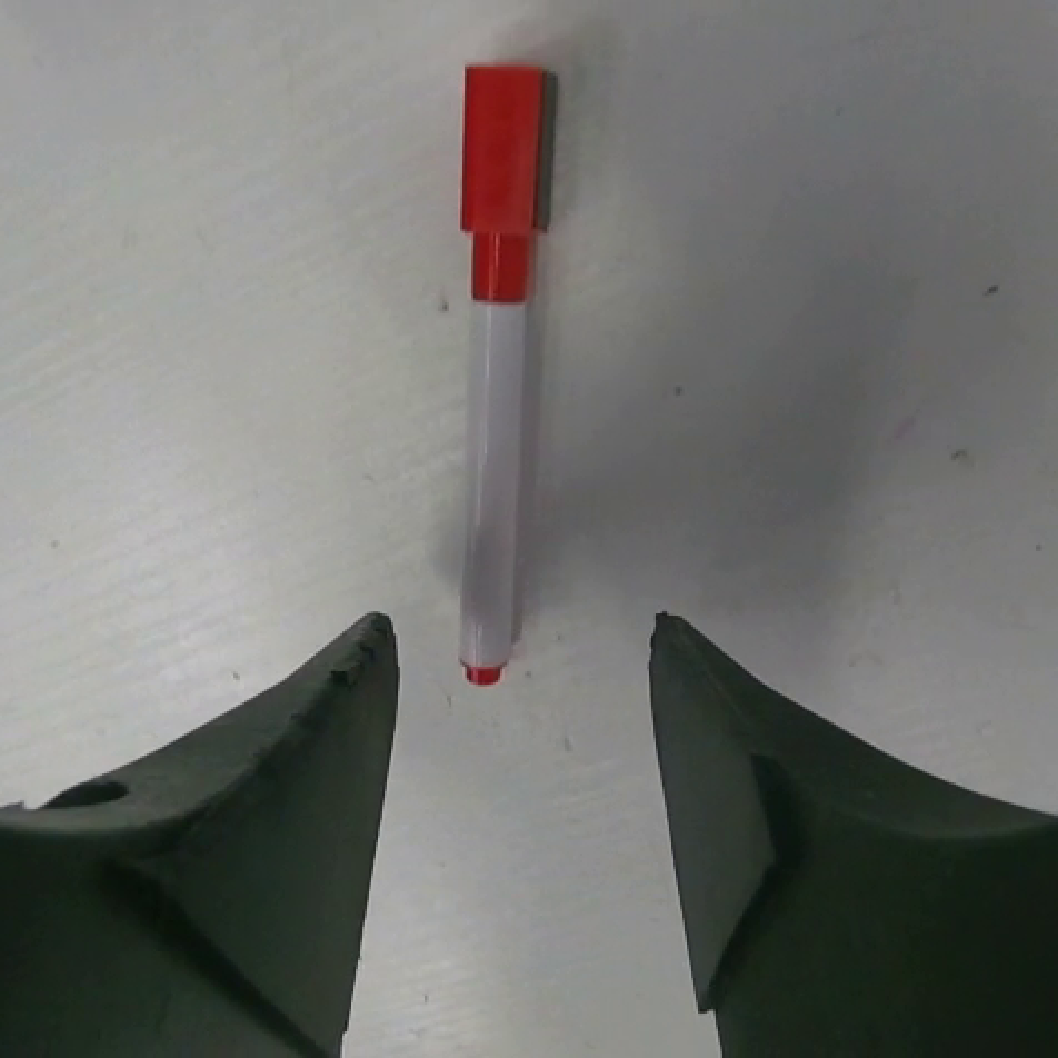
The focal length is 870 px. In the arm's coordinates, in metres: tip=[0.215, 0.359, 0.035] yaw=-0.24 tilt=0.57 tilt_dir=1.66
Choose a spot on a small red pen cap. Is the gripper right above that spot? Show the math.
Small red pen cap: at (507, 96)
Where the gripper would land: (541, 598)
Offset right in the image ≈ -0.002 m
Offset up in the image ≈ 0.084 m
Image right, in the arm's axes = (cos(yaw), sin(yaw)) = (cos(-0.24), sin(-0.24)) = (0.971, -0.238)
Image up, in the arm's axes = (-sin(yaw), cos(yaw)) = (0.238, 0.971)
Move = offset right * image right + offset up * image up = -0.002 * (0.971, -0.238) + 0.084 * (0.238, 0.971) = (0.018, 0.082) m
Target = tip + move = (0.215, 0.359) + (0.018, 0.082) = (0.233, 0.441) m
Length of the move = sqrt(0.018^2 + 0.082^2) = 0.084 m
Lined up (within 0.02 m)? 0.084 >= 0.02, so no
